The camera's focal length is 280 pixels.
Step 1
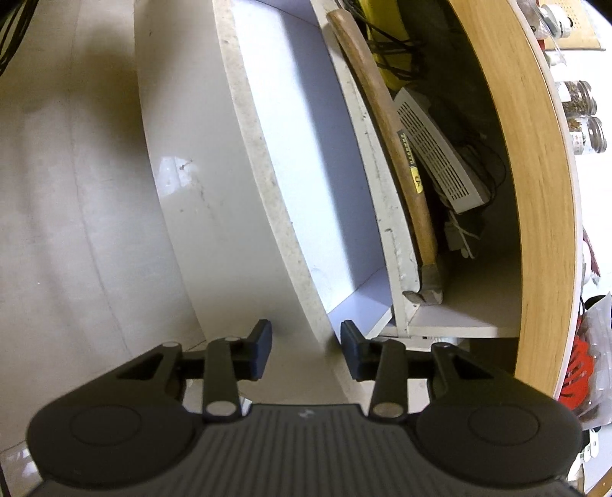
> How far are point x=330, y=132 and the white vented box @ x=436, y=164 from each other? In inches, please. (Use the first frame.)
5.4 in
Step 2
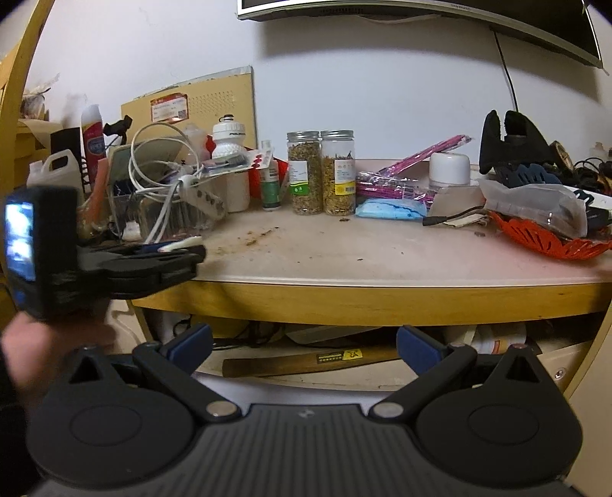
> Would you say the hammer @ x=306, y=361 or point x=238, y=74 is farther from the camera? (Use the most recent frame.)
Point x=238, y=74
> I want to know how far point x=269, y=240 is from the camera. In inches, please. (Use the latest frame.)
15.0 in
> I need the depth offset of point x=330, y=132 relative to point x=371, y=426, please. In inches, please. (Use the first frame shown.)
10.8 in
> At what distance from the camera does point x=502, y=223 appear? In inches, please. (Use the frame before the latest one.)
12.9 in
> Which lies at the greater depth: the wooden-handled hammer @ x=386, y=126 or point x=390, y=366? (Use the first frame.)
The wooden-handled hammer @ x=386, y=126
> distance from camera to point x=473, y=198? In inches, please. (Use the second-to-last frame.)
9.4 in
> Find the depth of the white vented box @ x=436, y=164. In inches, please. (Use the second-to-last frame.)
10.1 in
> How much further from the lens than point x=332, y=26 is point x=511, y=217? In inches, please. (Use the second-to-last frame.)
5.1 in
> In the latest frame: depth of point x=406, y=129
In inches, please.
21.3 in
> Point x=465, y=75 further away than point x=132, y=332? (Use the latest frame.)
Yes
